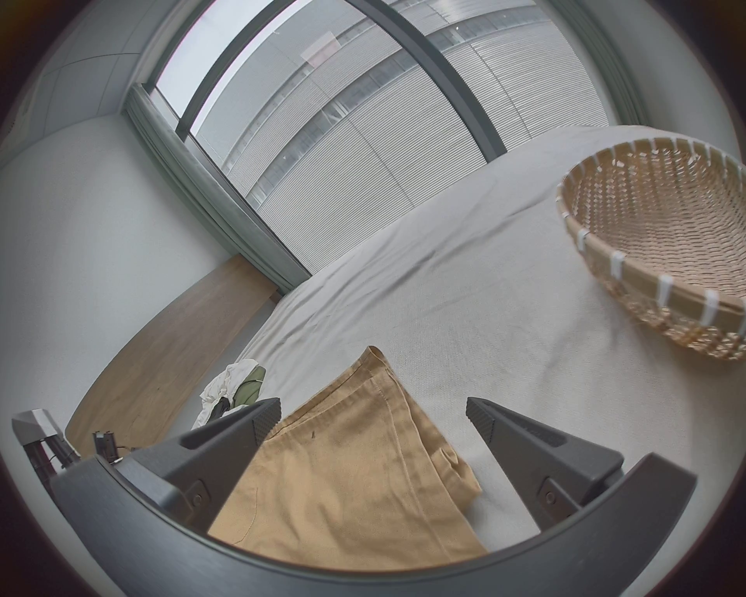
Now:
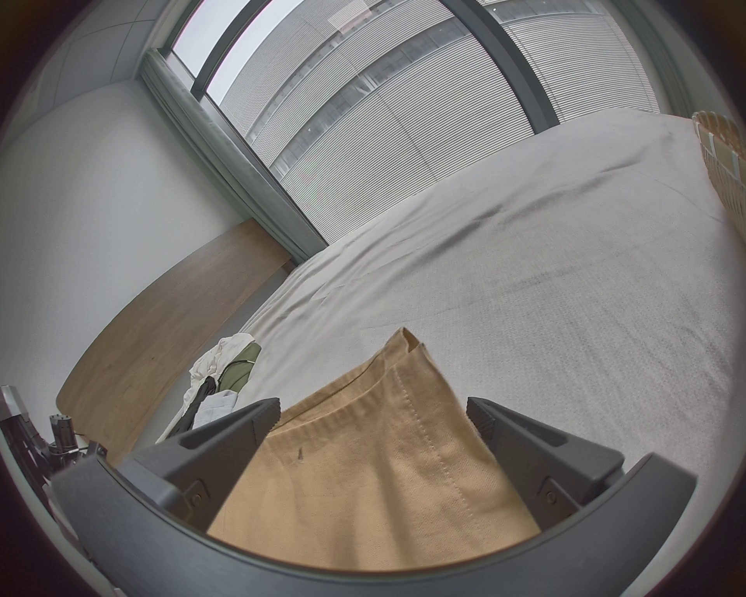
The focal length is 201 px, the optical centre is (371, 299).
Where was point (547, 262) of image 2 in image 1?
[449, 294]
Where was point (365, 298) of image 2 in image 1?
[346, 324]
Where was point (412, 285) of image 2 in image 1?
[376, 313]
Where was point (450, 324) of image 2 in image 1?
[394, 336]
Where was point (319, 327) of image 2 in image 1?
[315, 347]
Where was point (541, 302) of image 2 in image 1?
[440, 319]
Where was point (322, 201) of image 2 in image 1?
[303, 235]
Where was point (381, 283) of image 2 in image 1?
[357, 312]
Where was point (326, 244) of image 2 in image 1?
[310, 274]
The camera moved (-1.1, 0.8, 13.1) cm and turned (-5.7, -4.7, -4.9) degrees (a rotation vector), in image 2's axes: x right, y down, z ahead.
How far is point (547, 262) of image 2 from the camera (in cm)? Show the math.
Match in image 1: (449, 294)
Lens distortion: too large to triangulate
Depth by eye ≈ 13.3 cm
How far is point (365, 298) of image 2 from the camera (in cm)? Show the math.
Match in image 1: (346, 324)
Lens distortion: small
Without the rotation = (346, 324) rotated by (5.7, 4.7, 4.9) degrees = (362, 302)
Parallax in y = 302 − 298 = 4 px, too small to triangulate
Depth by eye ≈ 29.2 cm
